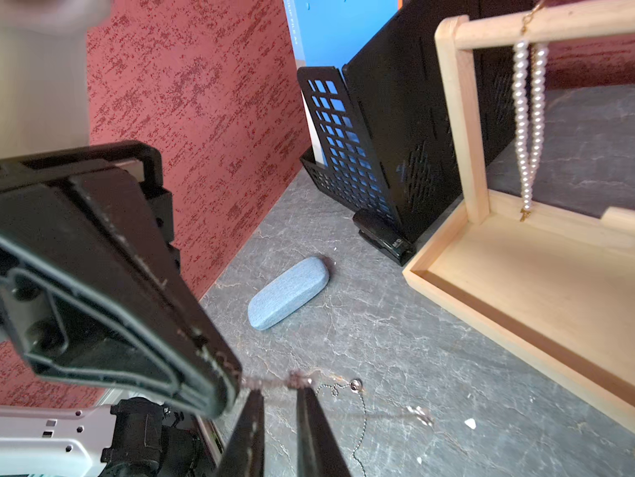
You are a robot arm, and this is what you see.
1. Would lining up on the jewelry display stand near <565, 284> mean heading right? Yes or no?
yes
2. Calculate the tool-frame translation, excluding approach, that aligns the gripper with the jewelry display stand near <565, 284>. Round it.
Go 31 centimeters right and 8 centimeters down.
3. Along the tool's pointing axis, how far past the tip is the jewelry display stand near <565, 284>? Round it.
Around 19 centimeters forward.
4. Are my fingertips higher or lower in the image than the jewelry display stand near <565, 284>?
The fingertips are lower in the image.
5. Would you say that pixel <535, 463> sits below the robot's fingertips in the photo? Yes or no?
Yes.
